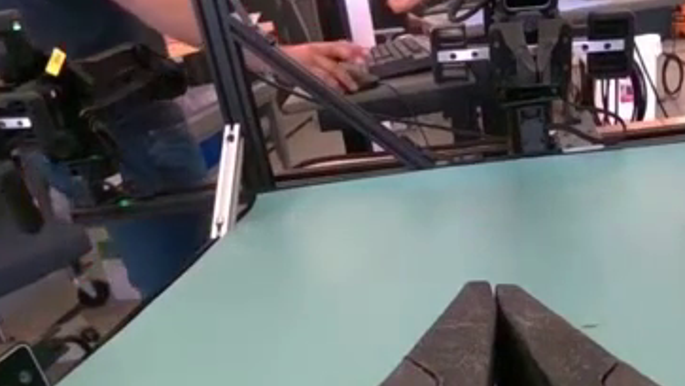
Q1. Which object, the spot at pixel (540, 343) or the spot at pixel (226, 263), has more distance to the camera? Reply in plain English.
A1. My answer is the spot at pixel (226, 263).

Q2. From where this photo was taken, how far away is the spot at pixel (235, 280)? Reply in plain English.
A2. Roughly 0.616m from the viewpoint.

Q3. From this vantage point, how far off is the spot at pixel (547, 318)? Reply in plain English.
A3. It's roughly 0.084m from the lens.

